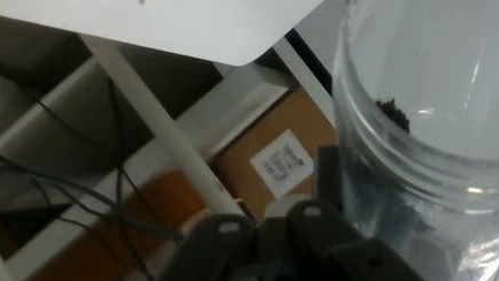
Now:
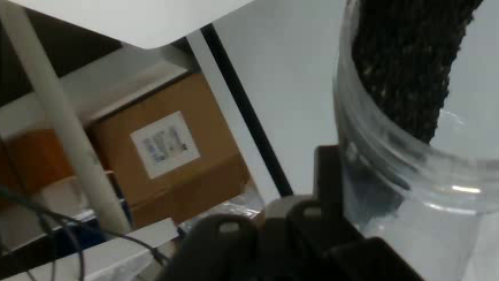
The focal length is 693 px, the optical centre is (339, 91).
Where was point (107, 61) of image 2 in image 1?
[212, 95]
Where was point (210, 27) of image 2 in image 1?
[294, 32]
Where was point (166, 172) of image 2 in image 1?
[289, 189]
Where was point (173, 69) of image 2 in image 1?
[274, 90]
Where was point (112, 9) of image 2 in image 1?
[196, 30]
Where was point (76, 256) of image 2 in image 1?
hidden
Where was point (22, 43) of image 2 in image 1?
[134, 94]
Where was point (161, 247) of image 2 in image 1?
hidden
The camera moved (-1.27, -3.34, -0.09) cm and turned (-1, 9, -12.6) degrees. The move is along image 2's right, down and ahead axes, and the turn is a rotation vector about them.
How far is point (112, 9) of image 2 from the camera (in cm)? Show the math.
Match in image 1: (196, 30)
Lens distortion: small
With the camera's turn undone = (196, 30) rotated by (1, -9, 12.6) degrees = (97, -29)
Shift in y = -29 - 9 = -38 px
Pixels from centre = -29 - 91 = -120 px
Depth = (focal length · move down - pixels from centre · move ahead) / shift = (693 · (-3.34) - (-120) · (-0.09)) / (-38) = (-2314.62 - 10.8) / (-38) = -2325.42 / (-38) = 61.2 cm
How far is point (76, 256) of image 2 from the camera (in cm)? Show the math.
Match in image 1: hidden, so can't triangulate
Depth ≈ 83.7 cm
